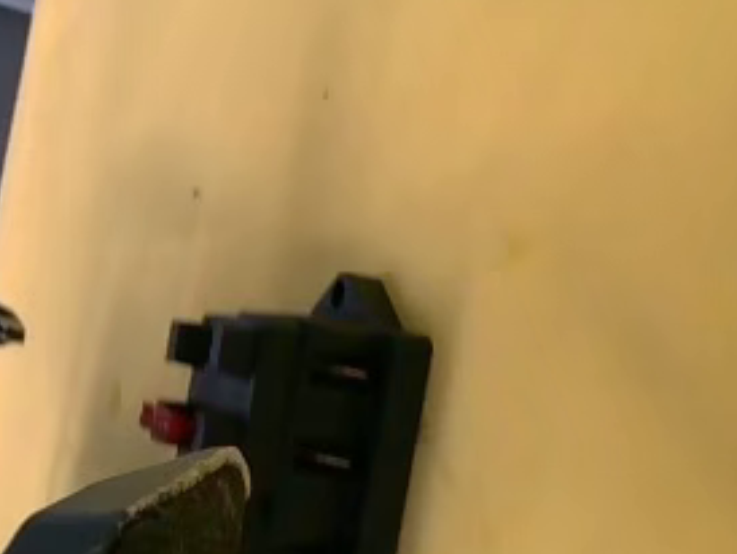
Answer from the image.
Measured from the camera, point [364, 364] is 17.9 cm away.
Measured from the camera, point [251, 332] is 17.6 cm away.
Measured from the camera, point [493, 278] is 16.7 cm away.
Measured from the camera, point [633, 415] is 12.9 cm away.
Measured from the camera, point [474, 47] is 18.7 cm away.
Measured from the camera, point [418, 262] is 19.0 cm away.
